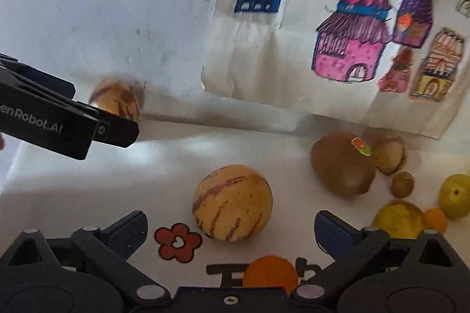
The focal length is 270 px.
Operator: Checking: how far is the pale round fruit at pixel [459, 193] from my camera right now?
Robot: 0.219 metres.
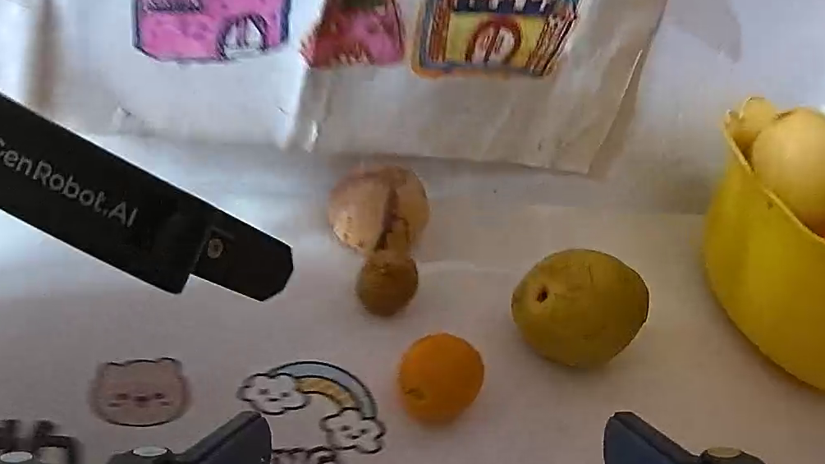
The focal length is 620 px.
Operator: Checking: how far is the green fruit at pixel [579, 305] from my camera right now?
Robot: 0.250 metres.
